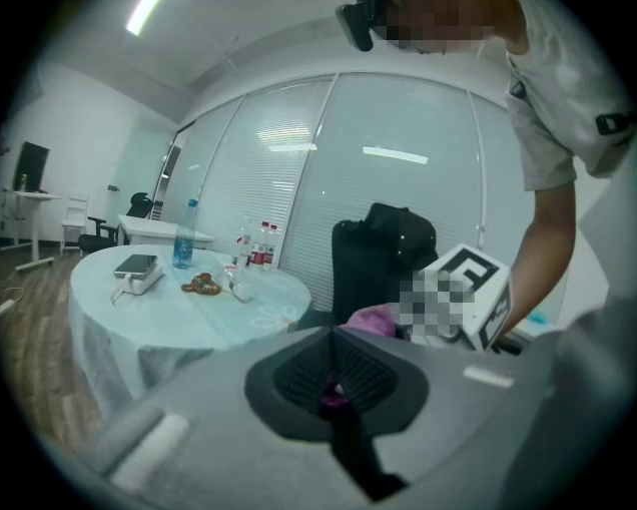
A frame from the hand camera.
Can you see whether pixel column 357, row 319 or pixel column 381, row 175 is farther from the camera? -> pixel column 381, row 175
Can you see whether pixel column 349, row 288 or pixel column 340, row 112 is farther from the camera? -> pixel column 340, row 112
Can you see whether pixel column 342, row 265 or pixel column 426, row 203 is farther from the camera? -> pixel column 426, row 203
